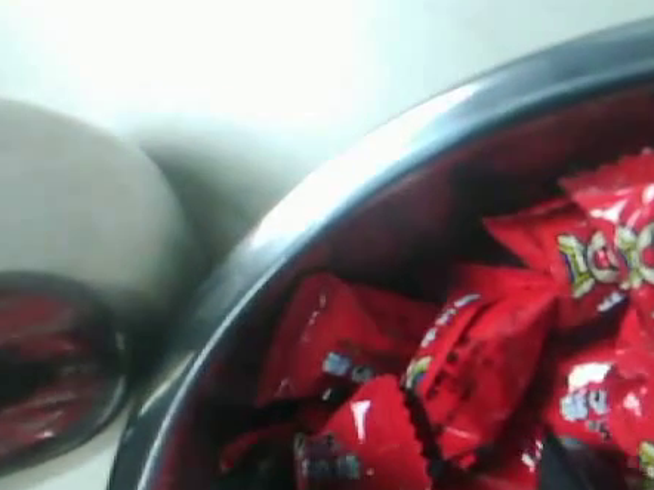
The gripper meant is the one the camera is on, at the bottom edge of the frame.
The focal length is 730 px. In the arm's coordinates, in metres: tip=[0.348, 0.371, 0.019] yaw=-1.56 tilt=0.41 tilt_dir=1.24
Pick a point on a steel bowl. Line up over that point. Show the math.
Steel bowl: at (382, 215)
Spot straight below the gripper: (422, 481)
Gap right in the picture ~ -0.009 m
Gap up in the picture ~ 0.044 m
Picture right, in the arm's axes = (cos(yaw), sin(yaw)) = (cos(-1.56), sin(-1.56)) = (0.011, -1.000)
Picture up, in the arm's axes = (-sin(yaw), cos(yaw)) = (1.000, 0.011)
Move = gap right * picture right + gap up * picture up = -0.009 * (0.011, -1.000) + 0.044 * (1.000, 0.011) = (0.044, 0.009) m
Target = tip + move = (0.348, 0.371) + (0.044, 0.009) = (0.392, 0.380) m
Length of the move = sqrt(0.044**2 + 0.009**2) = 0.045 m
Lined up before the move (within 0.02 m)? 0.045 >= 0.02, so no
